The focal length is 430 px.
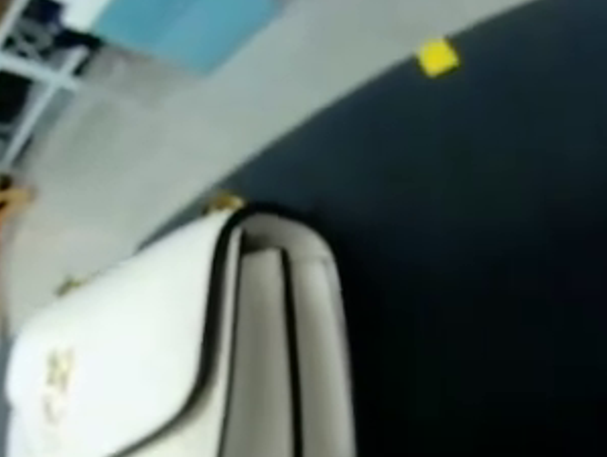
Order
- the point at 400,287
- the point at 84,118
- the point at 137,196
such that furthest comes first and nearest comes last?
the point at 84,118, the point at 137,196, the point at 400,287

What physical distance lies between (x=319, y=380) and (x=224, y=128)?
4.915 feet

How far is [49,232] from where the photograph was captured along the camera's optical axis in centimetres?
230.9

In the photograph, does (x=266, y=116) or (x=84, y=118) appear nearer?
(x=266, y=116)

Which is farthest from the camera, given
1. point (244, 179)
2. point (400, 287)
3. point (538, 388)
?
point (244, 179)

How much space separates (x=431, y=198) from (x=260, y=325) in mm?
76

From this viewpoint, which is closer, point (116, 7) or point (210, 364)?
point (210, 364)

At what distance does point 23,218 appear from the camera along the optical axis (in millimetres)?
2727

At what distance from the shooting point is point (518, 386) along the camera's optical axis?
0.115m

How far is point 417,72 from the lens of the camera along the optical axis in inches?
6.67

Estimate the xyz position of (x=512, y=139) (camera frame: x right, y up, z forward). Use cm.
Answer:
(7.4, 3.5, 13.9)

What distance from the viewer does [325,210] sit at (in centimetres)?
17.6

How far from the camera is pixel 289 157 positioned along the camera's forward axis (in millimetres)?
197

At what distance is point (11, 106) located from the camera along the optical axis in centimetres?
321.9

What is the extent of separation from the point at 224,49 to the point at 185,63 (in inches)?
6.42

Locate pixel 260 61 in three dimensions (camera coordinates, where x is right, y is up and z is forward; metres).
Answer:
(-0.126, 0.630, 1.542)

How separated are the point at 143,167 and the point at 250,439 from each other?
1857 mm

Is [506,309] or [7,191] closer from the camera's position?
[506,309]

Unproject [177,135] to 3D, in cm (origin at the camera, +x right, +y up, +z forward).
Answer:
(-49.6, 40.2, 172.0)

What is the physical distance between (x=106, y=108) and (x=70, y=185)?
20.10 inches

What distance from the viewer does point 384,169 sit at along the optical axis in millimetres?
167

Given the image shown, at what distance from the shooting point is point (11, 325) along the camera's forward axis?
7.841 feet

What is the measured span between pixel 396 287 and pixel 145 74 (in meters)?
2.266
